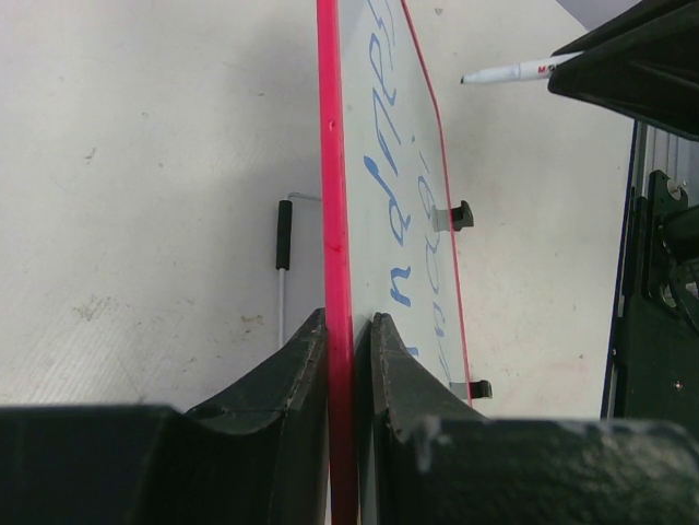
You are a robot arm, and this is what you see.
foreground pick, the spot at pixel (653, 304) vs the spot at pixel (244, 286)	spot at pixel (244, 286)
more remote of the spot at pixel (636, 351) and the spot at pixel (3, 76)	spot at pixel (636, 351)
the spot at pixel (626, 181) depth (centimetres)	58.0
